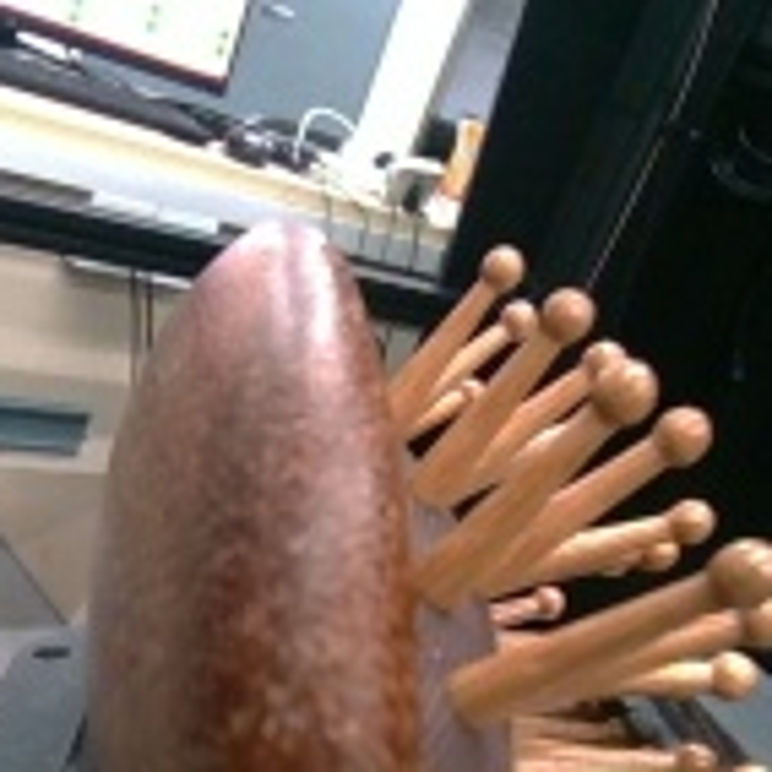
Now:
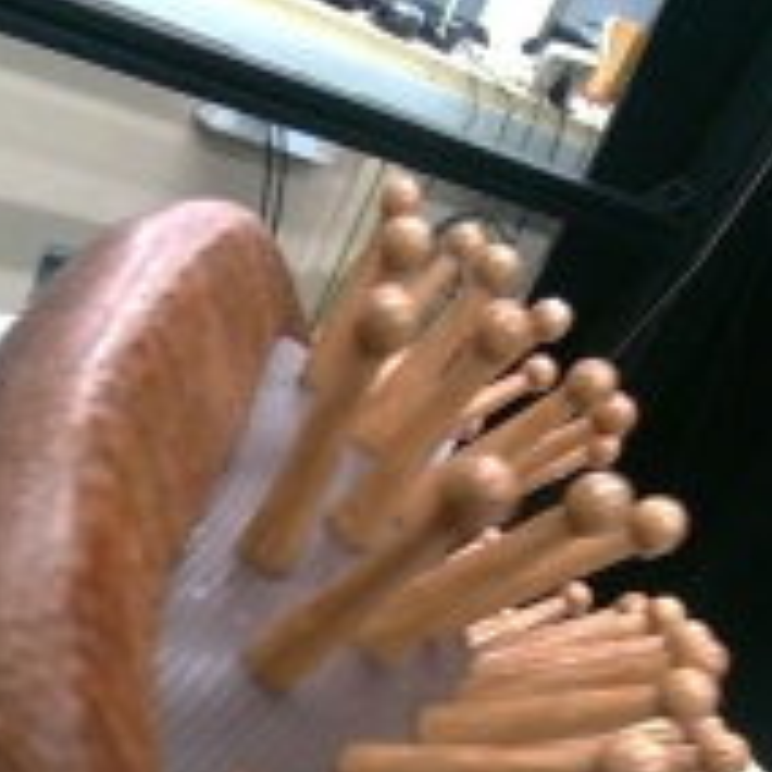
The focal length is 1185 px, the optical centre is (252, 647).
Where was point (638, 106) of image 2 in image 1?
[482, 208]
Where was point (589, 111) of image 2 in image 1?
[443, 214]
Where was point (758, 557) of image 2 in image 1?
hidden
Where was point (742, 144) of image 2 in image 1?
[578, 240]
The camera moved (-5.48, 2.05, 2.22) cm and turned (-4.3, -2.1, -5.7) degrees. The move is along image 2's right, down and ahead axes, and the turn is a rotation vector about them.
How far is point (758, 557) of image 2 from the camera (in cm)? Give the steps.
In image 1: hidden, so can't triangulate
Depth ~ 140.8 cm
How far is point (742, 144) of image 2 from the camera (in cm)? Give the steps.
In image 1: (578, 240)
Lens distortion: small
With the camera's turn undone = (578, 240) rotated by (4.3, 2.1, 5.7) degrees = (680, 171)
Disparity in x = 680 - 742 = -62 px
Pixels from centre = 680 - 252 = 428 px
Depth = (focal length * move right - pixels from centre * move ahead) / disparity = (1185 * (-5.48) - 428 * 2.22) / (-62) = (-6493.8 - 950.16) / (-62) = -7443.96 / (-62) = 120.1 cm
